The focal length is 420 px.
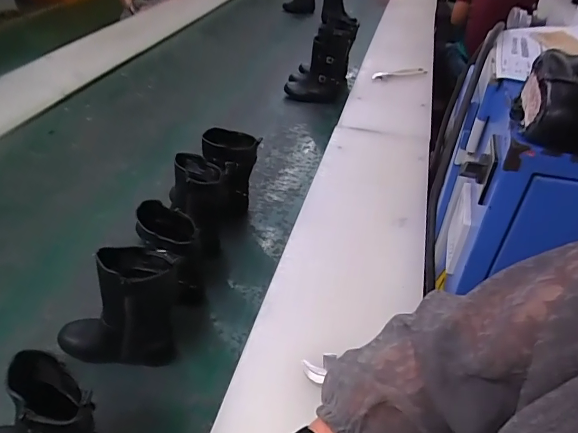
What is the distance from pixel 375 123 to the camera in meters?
1.200

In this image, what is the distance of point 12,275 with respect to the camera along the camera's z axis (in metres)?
0.740

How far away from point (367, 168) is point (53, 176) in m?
0.743

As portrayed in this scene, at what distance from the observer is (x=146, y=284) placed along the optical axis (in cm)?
53.7

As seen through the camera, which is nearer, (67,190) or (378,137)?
(67,190)

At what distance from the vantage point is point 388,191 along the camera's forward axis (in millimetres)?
988

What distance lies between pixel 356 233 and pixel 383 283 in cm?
13.6

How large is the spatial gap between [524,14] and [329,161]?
51.2cm

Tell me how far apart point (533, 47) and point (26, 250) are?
93.2cm

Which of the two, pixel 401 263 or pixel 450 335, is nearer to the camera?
pixel 450 335

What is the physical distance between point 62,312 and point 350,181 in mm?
647

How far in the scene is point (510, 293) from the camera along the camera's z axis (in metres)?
0.317

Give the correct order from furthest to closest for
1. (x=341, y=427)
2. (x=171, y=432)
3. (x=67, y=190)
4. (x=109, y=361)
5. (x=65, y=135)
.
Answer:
(x=65, y=135), (x=67, y=190), (x=109, y=361), (x=171, y=432), (x=341, y=427)

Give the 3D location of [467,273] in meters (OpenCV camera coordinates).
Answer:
(0.221, 0.071, 0.524)

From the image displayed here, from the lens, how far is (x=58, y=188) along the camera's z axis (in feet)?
3.102

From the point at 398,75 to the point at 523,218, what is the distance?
3.486 ft

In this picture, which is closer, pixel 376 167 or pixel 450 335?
pixel 450 335

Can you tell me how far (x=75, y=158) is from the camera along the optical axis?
1.038 metres

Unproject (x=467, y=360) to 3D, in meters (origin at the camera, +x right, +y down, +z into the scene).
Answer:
(0.138, 0.111, 0.326)

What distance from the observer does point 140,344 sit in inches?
23.88

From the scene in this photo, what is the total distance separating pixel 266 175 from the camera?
1049mm

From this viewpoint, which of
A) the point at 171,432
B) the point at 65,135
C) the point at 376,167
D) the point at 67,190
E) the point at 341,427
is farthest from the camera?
the point at 65,135

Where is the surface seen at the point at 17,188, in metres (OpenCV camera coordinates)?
(-0.618, -0.064, 0.962)
